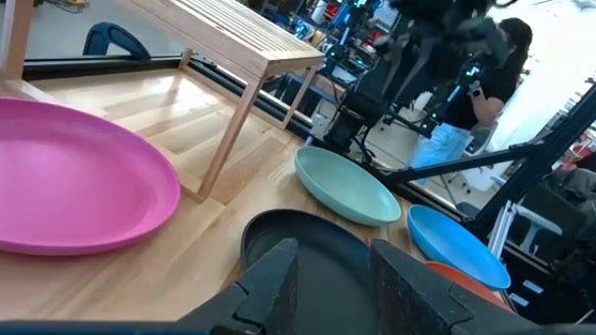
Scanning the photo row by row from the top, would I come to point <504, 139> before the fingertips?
Yes.
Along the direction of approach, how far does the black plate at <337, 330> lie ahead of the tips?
The approach depth from the fingertips to the black plate at <337, 330> is about 15.5 centimetres.
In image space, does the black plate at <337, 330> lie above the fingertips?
No.
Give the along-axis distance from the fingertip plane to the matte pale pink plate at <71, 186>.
The approach-axis offset between the TCP and the matte pale pink plate at <71, 186> is 18.6 centimetres.
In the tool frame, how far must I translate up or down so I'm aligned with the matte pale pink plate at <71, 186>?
The TCP, moving up or down in the end effector's frame to center on the matte pale pink plate at <71, 186>, needs to go 4.0 centimetres down.
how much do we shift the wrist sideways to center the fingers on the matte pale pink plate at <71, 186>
The TCP must translate sideways to align with the matte pale pink plate at <71, 186>, by 21.6 centimetres left.
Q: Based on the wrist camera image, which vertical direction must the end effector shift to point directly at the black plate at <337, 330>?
For the jaws to point directly at the black plate at <337, 330>, the camera frame direction is down.
